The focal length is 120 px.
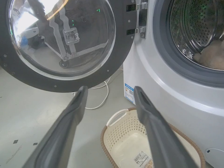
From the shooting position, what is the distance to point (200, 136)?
0.40 meters

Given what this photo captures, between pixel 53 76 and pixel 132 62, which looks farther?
pixel 132 62

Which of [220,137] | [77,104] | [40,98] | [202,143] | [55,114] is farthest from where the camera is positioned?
[40,98]

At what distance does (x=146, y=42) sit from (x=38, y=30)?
36.6cm

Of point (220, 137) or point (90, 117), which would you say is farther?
point (90, 117)

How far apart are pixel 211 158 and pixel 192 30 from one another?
0.59 meters

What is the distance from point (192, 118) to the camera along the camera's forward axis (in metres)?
0.39

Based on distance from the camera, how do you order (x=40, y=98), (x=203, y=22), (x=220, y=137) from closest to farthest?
(x=220, y=137) < (x=203, y=22) < (x=40, y=98)

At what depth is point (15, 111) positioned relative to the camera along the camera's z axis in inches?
29.13

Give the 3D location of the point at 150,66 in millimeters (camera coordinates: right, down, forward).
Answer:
(156, -72, 475)

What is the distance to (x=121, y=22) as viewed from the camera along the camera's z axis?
0.37m

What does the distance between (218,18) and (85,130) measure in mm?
848

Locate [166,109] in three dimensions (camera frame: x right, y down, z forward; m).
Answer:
(0.224, 0.103, 0.477)

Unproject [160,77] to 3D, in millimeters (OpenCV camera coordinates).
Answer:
(190, -26, 458)

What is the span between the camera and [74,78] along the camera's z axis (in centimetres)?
41.9

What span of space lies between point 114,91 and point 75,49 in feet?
1.68

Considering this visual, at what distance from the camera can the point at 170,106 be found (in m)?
0.45

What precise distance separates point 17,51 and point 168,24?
48.9cm

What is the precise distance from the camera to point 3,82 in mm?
1060

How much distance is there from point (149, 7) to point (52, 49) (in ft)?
1.12

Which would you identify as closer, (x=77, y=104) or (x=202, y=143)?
(x=77, y=104)

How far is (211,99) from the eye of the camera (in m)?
0.33

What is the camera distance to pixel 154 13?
1.198 ft
